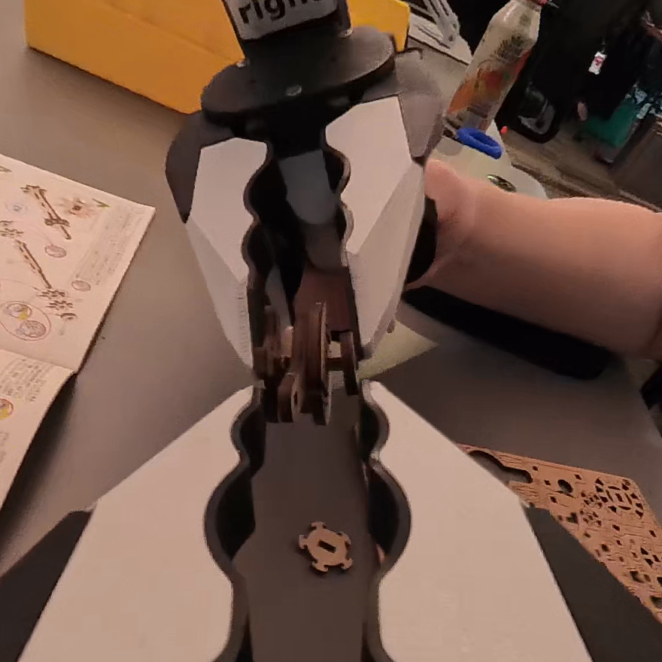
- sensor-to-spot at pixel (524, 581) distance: 3 inches
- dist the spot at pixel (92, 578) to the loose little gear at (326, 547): 6 inches
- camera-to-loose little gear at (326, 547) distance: 9 inches
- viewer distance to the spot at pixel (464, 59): 52 inches
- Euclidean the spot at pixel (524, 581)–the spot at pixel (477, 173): 27 inches
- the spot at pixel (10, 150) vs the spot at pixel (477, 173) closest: the spot at pixel (10, 150)
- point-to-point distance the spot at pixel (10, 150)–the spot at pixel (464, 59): 44 inches
